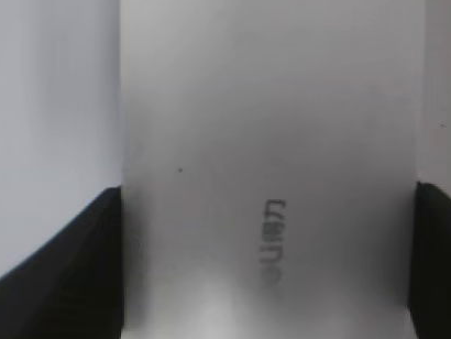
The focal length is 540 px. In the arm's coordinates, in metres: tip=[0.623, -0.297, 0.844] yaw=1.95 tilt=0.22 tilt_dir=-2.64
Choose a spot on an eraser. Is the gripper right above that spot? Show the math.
Eraser: pixel (271, 85)
Where the gripper would land: (267, 221)
Gap right in the image ~ 0.001 m
Gap up in the image ~ 0.033 m
Image right, in the arm's axes = (cos(yaw), sin(yaw)) = (cos(1.95), sin(1.95)) = (-0.370, 0.929)
Image up, in the arm's axes = (-sin(yaw), cos(yaw)) = (-0.929, -0.370)
Move = gap right * image right + gap up * image up = 0.001 * (-0.370, 0.929) + 0.033 * (-0.929, -0.370) = (-0.031, -0.011) m
Goal = tip + move = (0.623, -0.297) + (-0.031, -0.011) = (0.592, -0.308) m
Distance to move = sqrt((-0.031)**2 + (-0.011)**2) = 0.033 m
Lined up (within 0.02 m)? 0.033 >= 0.02, so no
